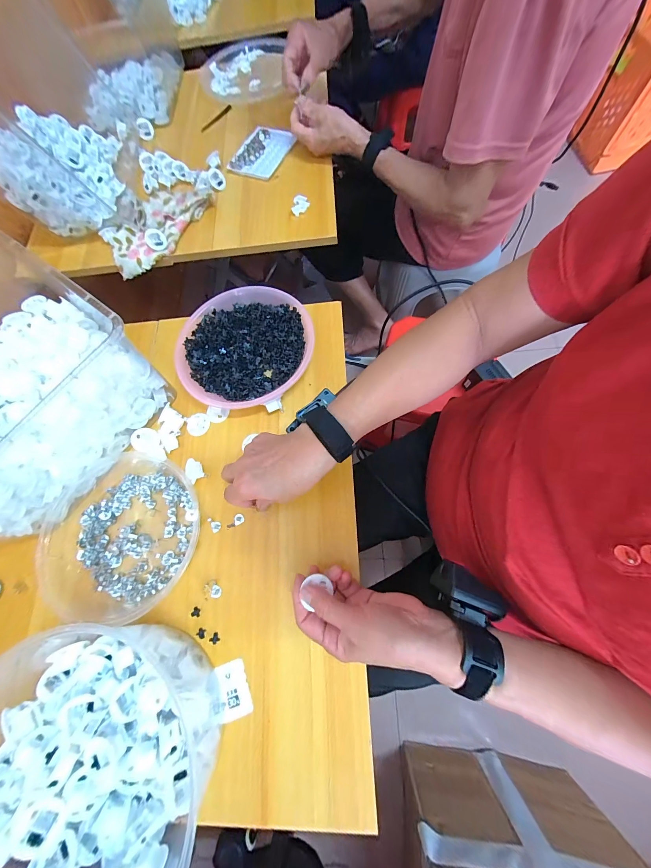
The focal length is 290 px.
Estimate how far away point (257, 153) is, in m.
0.576
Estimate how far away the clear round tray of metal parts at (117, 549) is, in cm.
36.0
